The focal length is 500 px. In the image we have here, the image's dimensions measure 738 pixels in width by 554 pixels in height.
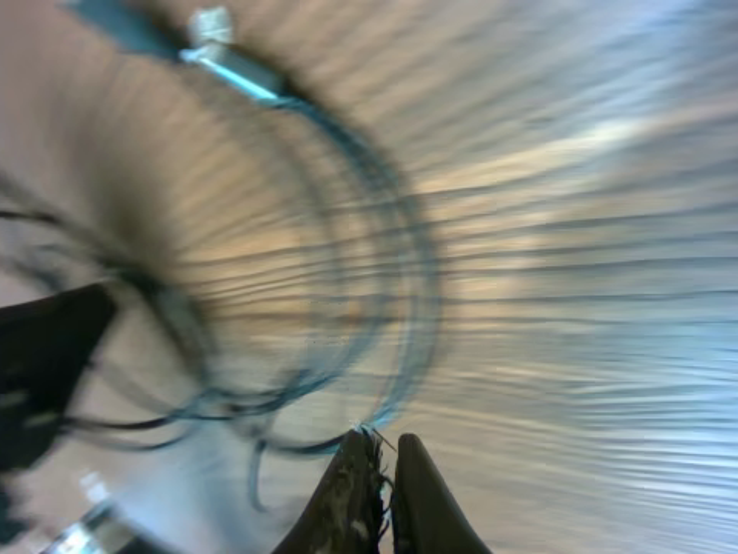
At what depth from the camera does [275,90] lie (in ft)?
0.526

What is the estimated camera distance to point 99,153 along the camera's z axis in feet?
0.848

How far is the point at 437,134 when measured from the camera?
0.134 m

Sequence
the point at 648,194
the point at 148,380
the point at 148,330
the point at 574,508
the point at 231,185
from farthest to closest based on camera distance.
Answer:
the point at 148,380 → the point at 148,330 → the point at 231,185 → the point at 574,508 → the point at 648,194

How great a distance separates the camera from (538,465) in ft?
0.578

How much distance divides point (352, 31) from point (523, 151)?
0.057 metres

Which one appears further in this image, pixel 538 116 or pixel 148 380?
pixel 148 380

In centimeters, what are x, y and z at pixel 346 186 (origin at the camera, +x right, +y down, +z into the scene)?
(-0.7, -3.0, 16.5)

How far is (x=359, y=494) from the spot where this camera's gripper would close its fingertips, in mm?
26

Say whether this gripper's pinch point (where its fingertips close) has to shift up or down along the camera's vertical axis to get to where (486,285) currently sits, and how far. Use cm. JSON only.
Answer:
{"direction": "up", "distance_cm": 3.2}

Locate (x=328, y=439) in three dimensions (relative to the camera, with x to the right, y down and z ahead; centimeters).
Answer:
(-2.1, 8.6, 26.5)

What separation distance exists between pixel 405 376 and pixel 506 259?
0.076 m

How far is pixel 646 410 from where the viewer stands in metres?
0.137

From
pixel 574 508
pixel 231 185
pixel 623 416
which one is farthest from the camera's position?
pixel 231 185

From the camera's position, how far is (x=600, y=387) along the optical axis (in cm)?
14.3

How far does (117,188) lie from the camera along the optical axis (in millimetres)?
265

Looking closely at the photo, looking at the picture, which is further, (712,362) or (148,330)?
(148,330)

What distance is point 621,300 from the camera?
0.125 metres

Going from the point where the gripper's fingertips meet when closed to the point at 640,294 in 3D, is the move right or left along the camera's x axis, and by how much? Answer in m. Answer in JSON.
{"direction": "right", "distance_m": 0.064}

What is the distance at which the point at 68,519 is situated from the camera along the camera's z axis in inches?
34.60

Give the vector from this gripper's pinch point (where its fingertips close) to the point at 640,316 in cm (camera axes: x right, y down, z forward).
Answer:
(6.5, -2.4, 2.9)

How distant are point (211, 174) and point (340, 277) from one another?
71mm

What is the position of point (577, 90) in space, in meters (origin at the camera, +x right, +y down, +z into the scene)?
(0.046, -0.041, 0.107)

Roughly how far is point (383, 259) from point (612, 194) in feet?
0.258

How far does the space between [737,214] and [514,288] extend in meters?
0.058

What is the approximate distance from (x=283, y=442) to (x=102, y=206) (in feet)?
0.564

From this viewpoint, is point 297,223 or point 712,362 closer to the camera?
point 712,362
